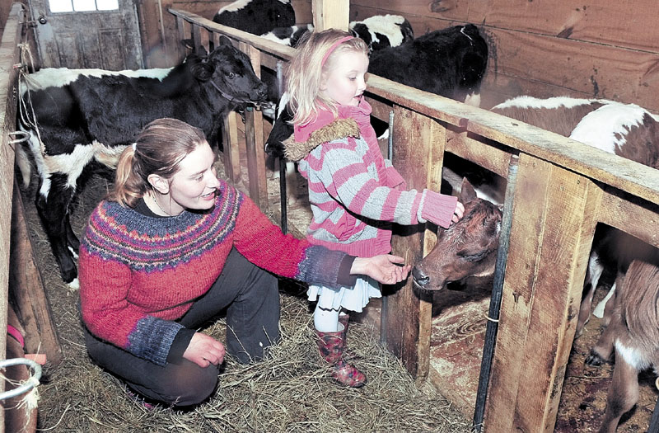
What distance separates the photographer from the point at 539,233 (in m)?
1.81

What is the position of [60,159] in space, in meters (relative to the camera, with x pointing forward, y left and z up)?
(4.27, 2.06, 0.44)

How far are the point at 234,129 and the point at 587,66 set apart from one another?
3205mm

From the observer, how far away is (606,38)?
4.54m

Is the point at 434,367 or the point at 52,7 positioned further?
the point at 52,7

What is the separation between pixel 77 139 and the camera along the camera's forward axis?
14.3 feet

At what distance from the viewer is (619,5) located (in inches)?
172

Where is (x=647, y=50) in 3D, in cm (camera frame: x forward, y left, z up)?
(424, -242, 126)

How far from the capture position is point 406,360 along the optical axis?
2.85 meters

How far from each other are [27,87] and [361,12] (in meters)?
5.63

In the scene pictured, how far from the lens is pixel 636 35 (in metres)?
4.30

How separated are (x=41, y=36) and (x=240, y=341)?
7444 millimetres

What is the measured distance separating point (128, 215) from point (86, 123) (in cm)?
262

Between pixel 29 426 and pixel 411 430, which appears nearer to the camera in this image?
pixel 29 426

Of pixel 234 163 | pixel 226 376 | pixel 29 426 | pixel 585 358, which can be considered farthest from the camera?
pixel 234 163

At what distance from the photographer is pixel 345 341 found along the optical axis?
2.95 metres

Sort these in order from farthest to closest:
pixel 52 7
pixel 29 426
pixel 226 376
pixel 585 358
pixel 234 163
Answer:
1. pixel 52 7
2. pixel 234 163
3. pixel 585 358
4. pixel 226 376
5. pixel 29 426

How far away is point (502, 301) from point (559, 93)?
3649 mm

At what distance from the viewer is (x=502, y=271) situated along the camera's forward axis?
2.08 meters

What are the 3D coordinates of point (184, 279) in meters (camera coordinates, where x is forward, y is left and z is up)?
(2.40, 0.63, -0.27)

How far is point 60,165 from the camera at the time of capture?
427 cm

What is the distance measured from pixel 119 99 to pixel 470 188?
3.25 metres

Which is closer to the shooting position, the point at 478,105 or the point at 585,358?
the point at 585,358
